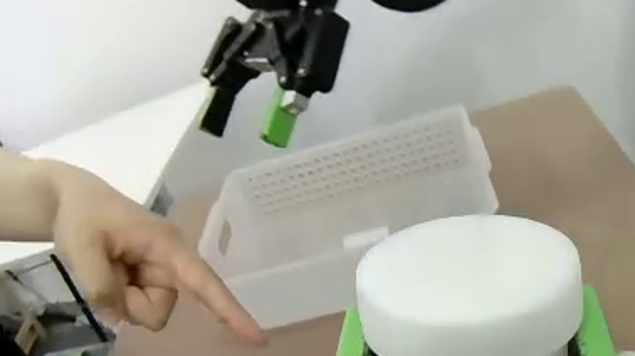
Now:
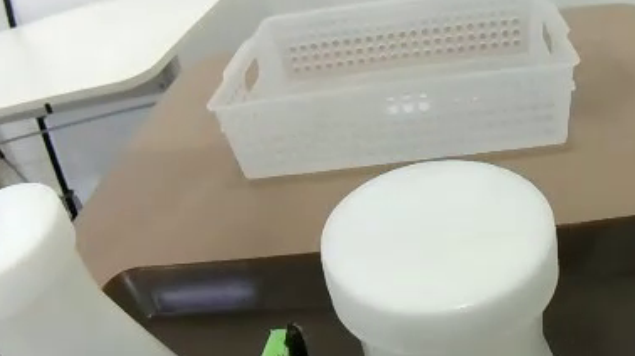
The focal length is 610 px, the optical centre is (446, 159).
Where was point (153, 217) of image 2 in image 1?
out of view
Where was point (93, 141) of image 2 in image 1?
hidden
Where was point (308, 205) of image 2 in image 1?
out of view
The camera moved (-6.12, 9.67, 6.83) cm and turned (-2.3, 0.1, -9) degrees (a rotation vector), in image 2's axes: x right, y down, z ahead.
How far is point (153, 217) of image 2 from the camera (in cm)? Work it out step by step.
Same point in image 1: out of view, so can't triangulate
Depth by eye ≈ 45.3 cm
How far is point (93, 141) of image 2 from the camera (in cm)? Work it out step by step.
Same point in image 1: hidden, so can't triangulate
Depth by eye ≈ 146.1 cm
